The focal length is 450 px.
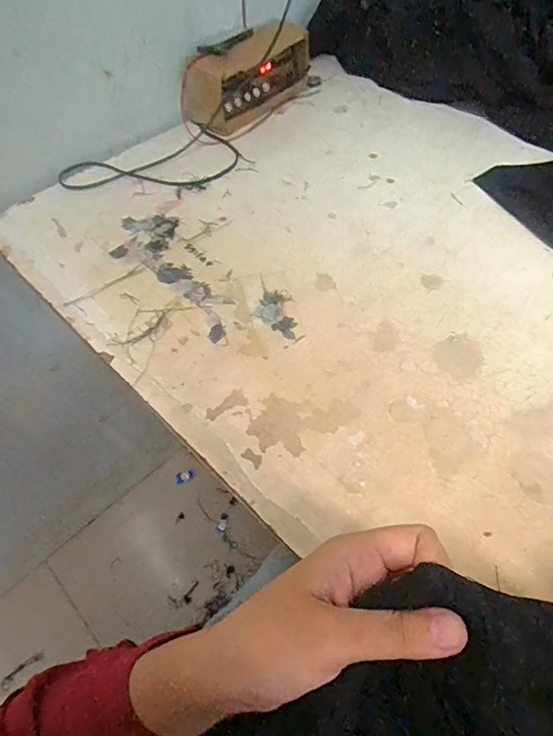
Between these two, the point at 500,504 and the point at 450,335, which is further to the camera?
the point at 450,335

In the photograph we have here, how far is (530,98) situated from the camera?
0.585m

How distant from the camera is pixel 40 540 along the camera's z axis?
1.006 meters

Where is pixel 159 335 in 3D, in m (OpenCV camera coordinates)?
(-0.112, -0.031, 0.433)

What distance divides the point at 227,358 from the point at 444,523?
0.730 ft

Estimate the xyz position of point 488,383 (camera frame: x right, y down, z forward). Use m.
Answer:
(0.179, 0.013, 0.382)

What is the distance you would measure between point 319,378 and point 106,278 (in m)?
0.255

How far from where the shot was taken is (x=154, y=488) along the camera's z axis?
1.135 metres

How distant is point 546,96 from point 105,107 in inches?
22.03

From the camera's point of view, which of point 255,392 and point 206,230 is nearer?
point 255,392

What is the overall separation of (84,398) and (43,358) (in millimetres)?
163

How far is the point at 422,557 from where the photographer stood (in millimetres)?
196

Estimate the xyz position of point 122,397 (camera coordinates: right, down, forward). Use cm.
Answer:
(-32.4, 6.2, 94.8)

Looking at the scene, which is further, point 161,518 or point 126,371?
point 161,518

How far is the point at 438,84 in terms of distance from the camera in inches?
26.25

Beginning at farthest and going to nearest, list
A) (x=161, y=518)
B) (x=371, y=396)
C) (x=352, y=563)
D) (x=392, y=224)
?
(x=161, y=518) → (x=392, y=224) → (x=371, y=396) → (x=352, y=563)

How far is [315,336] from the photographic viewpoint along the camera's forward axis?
1.390 feet

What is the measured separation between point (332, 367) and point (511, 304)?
18.7 centimetres

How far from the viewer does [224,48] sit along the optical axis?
0.585 metres

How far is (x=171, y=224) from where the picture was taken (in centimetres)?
51.9

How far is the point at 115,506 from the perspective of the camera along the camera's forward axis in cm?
110.4

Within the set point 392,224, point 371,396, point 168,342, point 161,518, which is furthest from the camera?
point 161,518

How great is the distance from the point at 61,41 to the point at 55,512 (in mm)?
894
